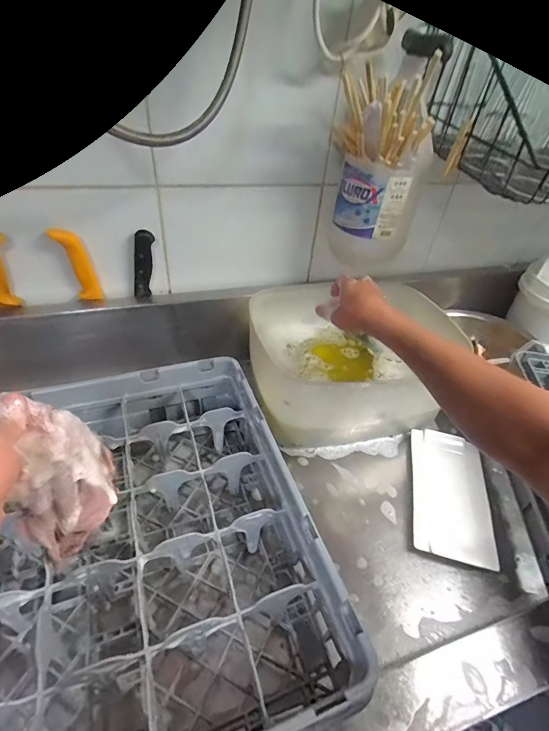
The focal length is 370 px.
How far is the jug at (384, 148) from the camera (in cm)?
60.8
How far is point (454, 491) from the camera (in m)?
0.623
